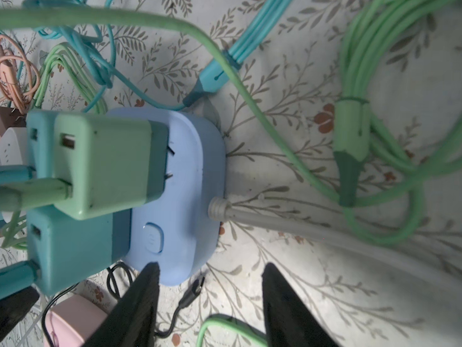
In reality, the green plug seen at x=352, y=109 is 1.4 cm wide.
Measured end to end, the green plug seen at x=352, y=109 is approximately 4.1 cm.
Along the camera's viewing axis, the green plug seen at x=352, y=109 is 8.3 cm out.
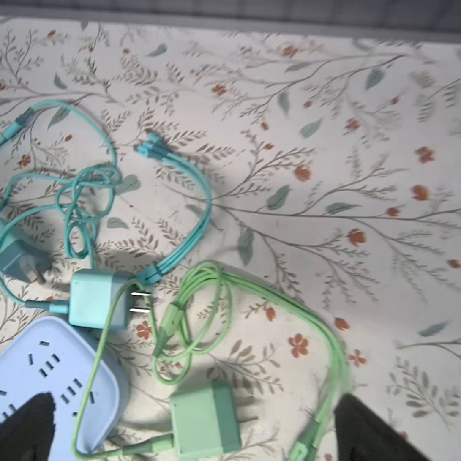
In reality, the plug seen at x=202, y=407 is 4.5 cm wide.
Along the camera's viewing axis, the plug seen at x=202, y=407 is 20.1 cm out.
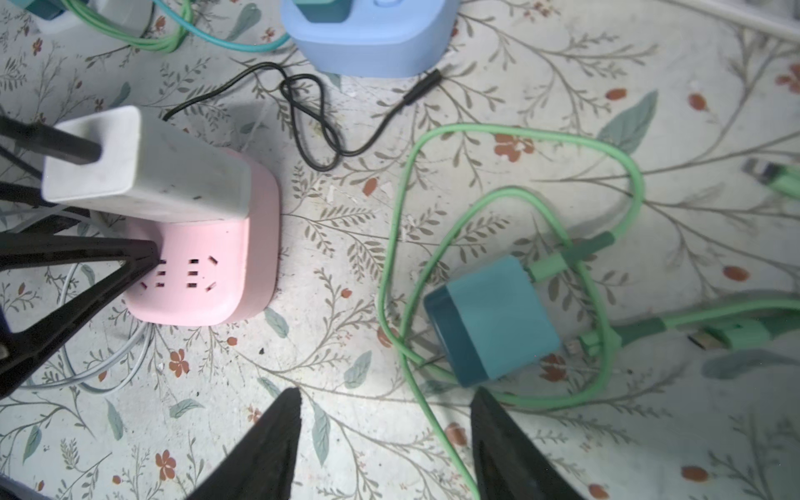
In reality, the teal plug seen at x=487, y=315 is 4.3 cm wide.
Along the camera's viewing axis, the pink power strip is 15.6 cm out.
